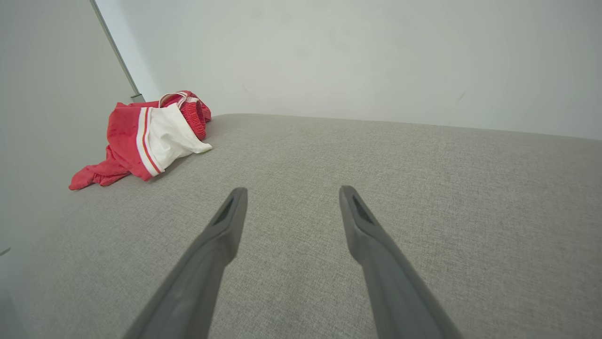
Q: Q: distance between the spot at (84, 306) and the garment at (146, 137)?
(A) 26.6 cm (B) 52.0 cm
A: (A) 26.6 cm
Q: Work out how far the garment at (146, 137) is from the camera's viewpoint.
(A) 19.5 cm (B) 70.9 cm (C) 37.2 cm
A: (C) 37.2 cm
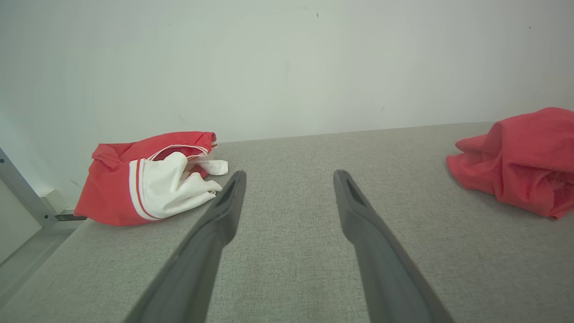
Q: Q: distance between the spot at (392, 120) and the red garment at (520, 162)?
(A) 28.9 cm (B) 127.9 cm (C) 77.9 cm (D) 47.4 cm
A: (D) 47.4 cm
Q: Work out how far the spot at (522, 272) is from the camera's viewpoint.
(A) 19.0 cm (B) 38.8 cm
A: (A) 19.0 cm
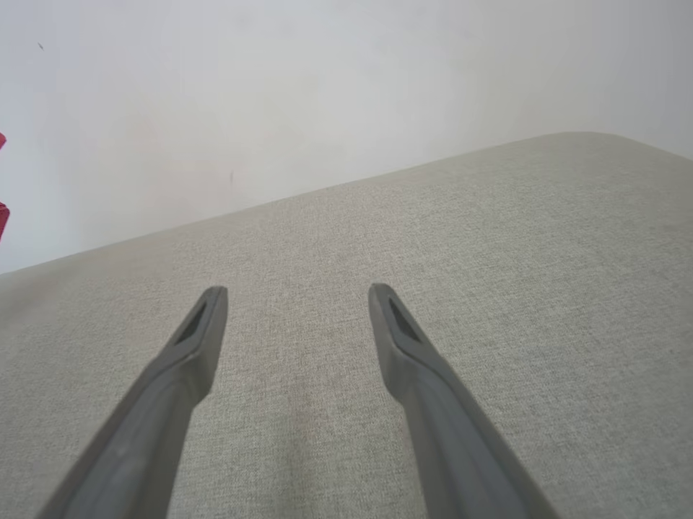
Q: Q: distance between the spot at (669, 78) and the spot at (328, 93)?
(A) 52.2 cm (B) 15.2 cm (C) 28.2 cm
A: (A) 52.2 cm
Q: Work out how far the spot at (669, 78) is from the camera's viewpoint.
(A) 88.5 cm (B) 135.9 cm (C) 57.6 cm (D) 208.6 cm
A: (C) 57.6 cm
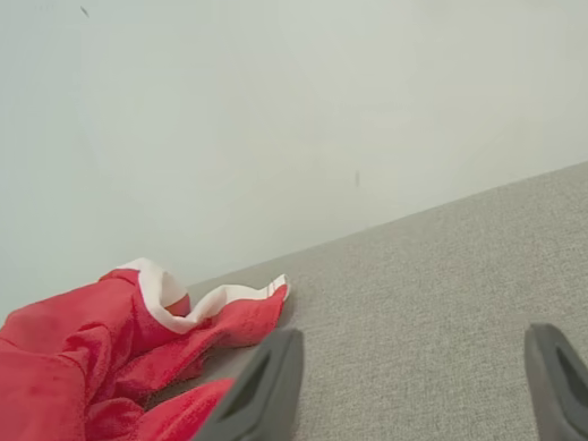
Q: Q: distance between the spot at (24, 232) and the spot at (537, 120)?
(A) 91.6 cm (B) 62.5 cm (C) 42.7 cm (D) 29.2 cm
A: (B) 62.5 cm
Q: Work out how far the spot at (24, 232) is from the camera's viewpoint.
(A) 77.7 cm (B) 19.1 cm (C) 38.5 cm (D) 156.6 cm
A: (A) 77.7 cm
